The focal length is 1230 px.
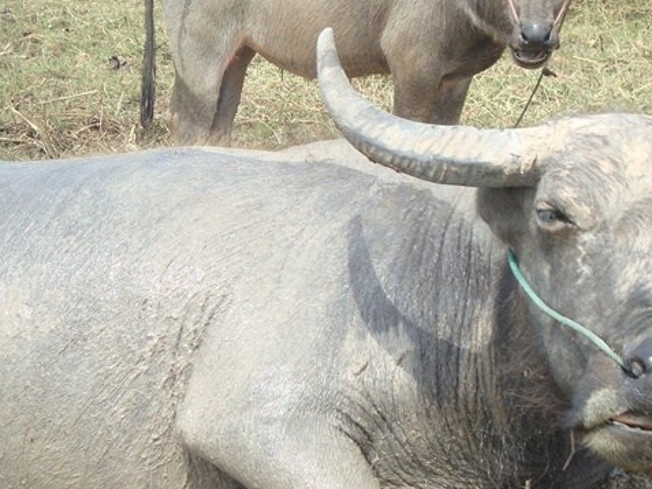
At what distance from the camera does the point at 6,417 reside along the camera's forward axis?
131 inches

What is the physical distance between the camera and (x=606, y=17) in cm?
961

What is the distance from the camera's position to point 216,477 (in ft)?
10.2

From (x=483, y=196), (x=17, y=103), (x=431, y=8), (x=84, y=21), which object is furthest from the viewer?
(x=84, y=21)

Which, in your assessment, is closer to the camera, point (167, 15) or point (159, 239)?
point (159, 239)

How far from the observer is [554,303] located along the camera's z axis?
2.63 m

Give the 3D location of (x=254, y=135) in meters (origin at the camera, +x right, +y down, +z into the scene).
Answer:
(-0.41, -0.62, 7.04)

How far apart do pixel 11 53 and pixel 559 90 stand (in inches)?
192

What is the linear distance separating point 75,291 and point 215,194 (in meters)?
0.47

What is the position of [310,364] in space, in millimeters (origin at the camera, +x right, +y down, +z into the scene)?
(-37, 288, 2977)

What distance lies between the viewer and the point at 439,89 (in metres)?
6.21

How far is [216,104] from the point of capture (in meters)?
6.70

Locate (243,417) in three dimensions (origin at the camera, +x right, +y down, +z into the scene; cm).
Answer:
(-19, 41, 292)

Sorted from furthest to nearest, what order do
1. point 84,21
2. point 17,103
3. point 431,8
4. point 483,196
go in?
point 84,21
point 17,103
point 431,8
point 483,196

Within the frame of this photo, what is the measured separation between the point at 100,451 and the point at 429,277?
0.98 meters

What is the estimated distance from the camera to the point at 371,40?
6446 mm

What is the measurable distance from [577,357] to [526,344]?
0.97 feet

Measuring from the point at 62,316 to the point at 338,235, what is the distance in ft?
2.58

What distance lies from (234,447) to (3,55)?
7502 mm

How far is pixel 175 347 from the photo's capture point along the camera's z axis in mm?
3195

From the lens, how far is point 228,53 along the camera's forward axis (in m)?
6.73

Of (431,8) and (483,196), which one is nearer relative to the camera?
(483,196)

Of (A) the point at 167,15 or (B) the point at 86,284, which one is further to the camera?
(A) the point at 167,15
